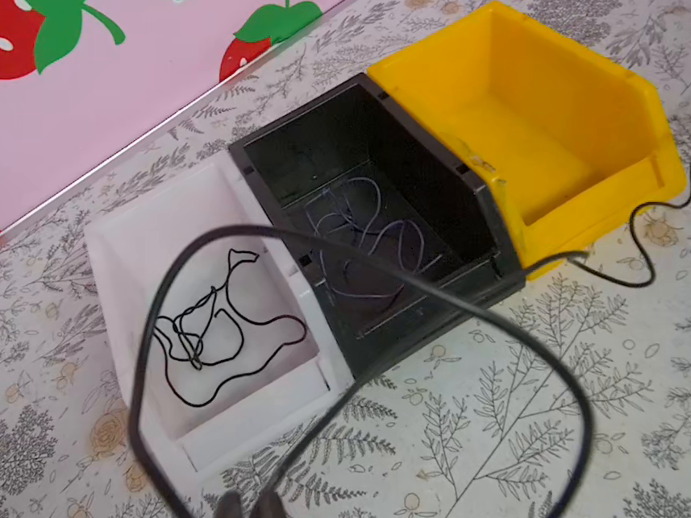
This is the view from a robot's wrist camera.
- How far from the camera would you say pixel 448,319 is (centimetres)? Leave out the unit.
= 33.8
- Pixel 250,472 or pixel 222,515: which one is farther away from the camera?
= pixel 250,472
- Need the farther of pixel 582,235 and pixel 638,40 from the camera.
= pixel 638,40
